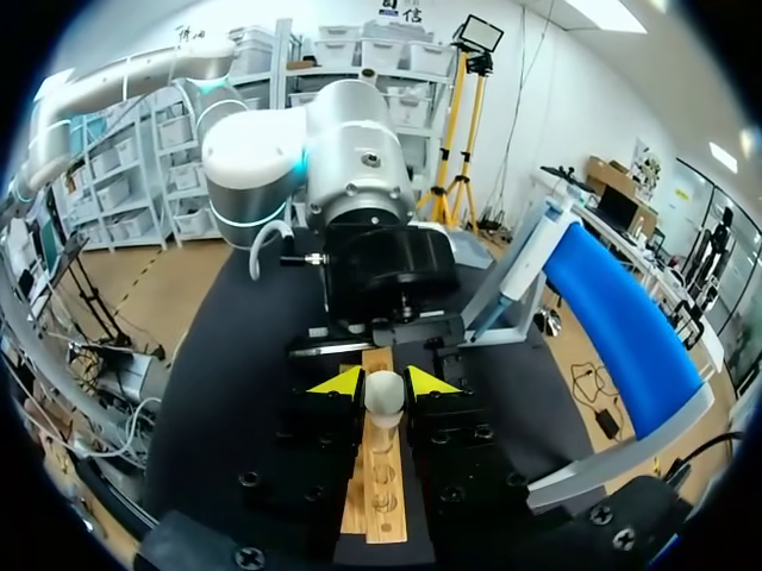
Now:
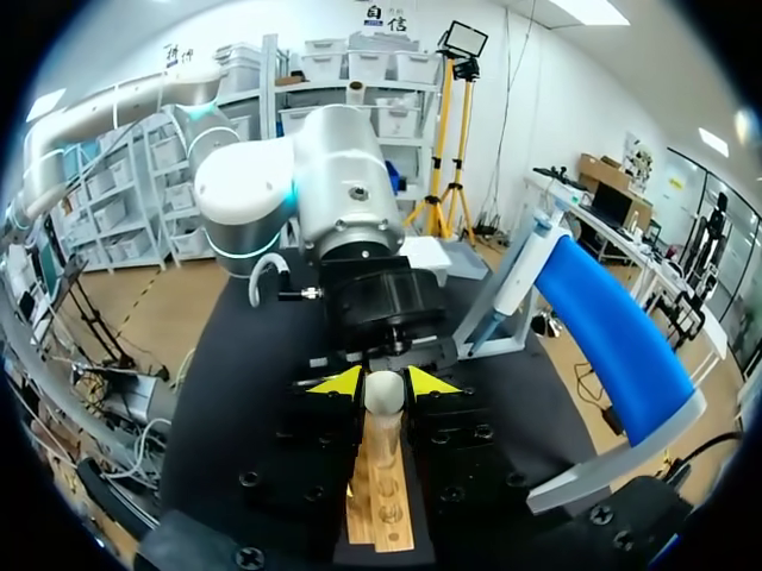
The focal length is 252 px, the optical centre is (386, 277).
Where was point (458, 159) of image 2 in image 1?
[467, 152]
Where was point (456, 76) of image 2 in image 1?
[469, 70]
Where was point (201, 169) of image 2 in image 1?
[210, 134]
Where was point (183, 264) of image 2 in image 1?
[185, 244]
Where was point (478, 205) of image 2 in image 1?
[483, 200]
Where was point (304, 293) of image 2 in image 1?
[307, 258]
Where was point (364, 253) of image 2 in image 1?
[374, 220]
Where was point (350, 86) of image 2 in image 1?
[362, 73]
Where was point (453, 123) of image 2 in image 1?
[463, 115]
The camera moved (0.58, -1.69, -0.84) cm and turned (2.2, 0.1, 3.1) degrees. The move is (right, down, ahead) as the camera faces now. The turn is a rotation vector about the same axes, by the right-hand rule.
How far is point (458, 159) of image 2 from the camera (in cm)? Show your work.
In image 1: (467, 152)
Lens distortion: too large to triangulate
Depth by eye ≈ 173.1 cm
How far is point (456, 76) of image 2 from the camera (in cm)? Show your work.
In image 1: (469, 70)
Lens distortion: too large to triangulate
Depth by eye ≈ 142.7 cm
